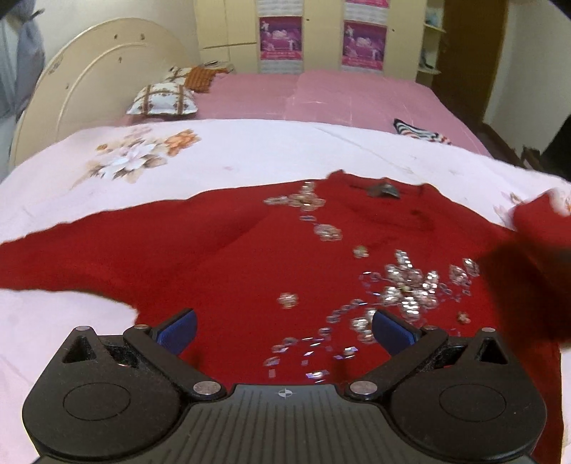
viewer distance to pixel 95,165 ... 399 millimetres.
viewer distance to pixel 456,135 ... 972 millimetres.
viewer distance to pixel 425,299 ... 218 millimetres.
viewer distance to pixel 210,309 ... 215 millimetres.
viewer distance to pixel 253,333 ... 204 millimetres.
viewer distance to pixel 225,100 ... 1369 millimetres.
range to pixel 344,314 ... 213 millimetres.
